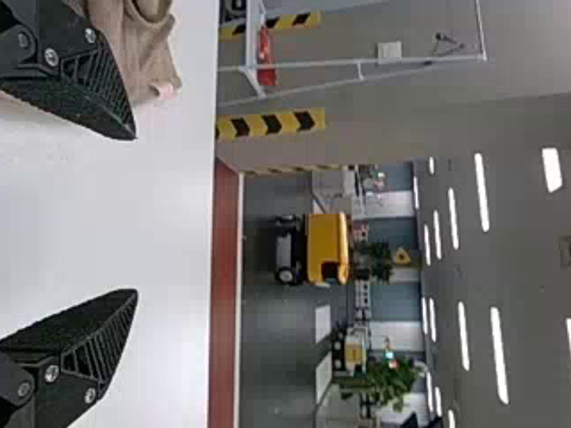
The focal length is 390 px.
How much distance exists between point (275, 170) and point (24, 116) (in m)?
2.66

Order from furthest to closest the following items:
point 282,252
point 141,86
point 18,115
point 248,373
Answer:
1. point 282,252
2. point 248,373
3. point 141,86
4. point 18,115

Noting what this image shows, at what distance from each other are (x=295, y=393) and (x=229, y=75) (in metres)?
4.00

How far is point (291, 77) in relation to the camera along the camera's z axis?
216.1 centimetres

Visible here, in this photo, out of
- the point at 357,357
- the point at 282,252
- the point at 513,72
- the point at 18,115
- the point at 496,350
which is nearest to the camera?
the point at 18,115

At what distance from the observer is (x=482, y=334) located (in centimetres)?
648.7

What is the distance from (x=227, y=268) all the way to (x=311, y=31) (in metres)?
1.67

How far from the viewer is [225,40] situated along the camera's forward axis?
2353 mm

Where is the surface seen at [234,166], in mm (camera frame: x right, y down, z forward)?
(-376, -348, 2849)

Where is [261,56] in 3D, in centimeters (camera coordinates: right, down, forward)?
(-12.7, -82.6, 201.6)

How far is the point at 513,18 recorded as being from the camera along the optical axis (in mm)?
1964

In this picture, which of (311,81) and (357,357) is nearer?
(311,81)

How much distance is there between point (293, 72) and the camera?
7.152 feet

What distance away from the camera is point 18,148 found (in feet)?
0.92

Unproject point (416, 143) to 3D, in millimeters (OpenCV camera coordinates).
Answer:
(813, -438, 2410)

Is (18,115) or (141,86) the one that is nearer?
(18,115)

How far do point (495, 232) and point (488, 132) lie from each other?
3.88m

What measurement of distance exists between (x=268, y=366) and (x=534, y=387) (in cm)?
304.3

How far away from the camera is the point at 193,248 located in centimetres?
53.9

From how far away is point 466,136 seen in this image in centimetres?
231.5

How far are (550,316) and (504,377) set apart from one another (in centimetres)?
194.8

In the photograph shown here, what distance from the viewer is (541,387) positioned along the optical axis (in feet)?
13.64

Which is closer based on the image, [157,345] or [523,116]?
[157,345]
